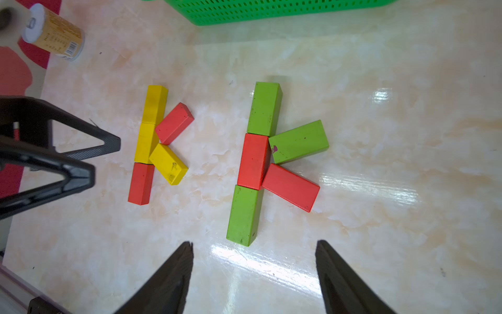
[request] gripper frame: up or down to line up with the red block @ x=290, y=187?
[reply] down
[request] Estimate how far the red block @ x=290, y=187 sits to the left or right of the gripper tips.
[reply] 41 millimeters right
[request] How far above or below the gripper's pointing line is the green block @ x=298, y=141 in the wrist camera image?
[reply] 12 millimeters up
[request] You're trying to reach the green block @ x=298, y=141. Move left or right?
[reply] right
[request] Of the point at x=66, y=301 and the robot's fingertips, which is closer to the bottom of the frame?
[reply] the point at x=66, y=301
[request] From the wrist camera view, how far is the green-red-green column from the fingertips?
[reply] 117 millimeters
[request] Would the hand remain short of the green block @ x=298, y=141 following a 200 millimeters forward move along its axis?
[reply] no
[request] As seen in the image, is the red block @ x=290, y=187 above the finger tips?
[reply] yes
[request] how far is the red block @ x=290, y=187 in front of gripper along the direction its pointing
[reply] 92 millimeters
